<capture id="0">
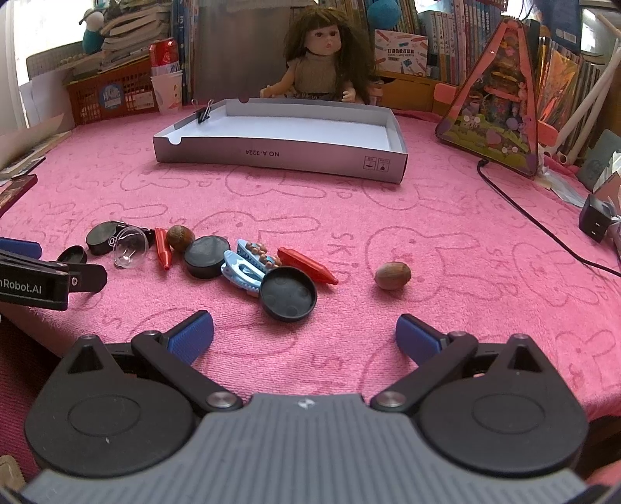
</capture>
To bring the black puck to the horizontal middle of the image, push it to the right.
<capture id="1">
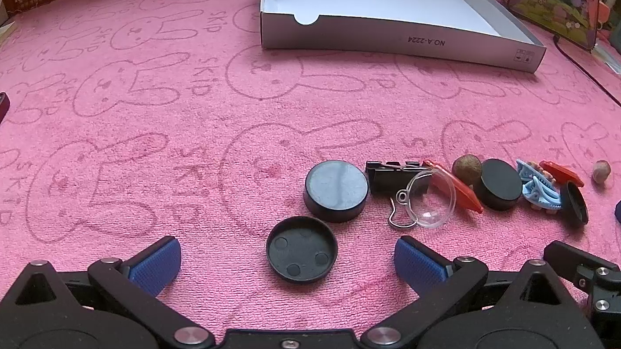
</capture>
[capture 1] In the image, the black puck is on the right.
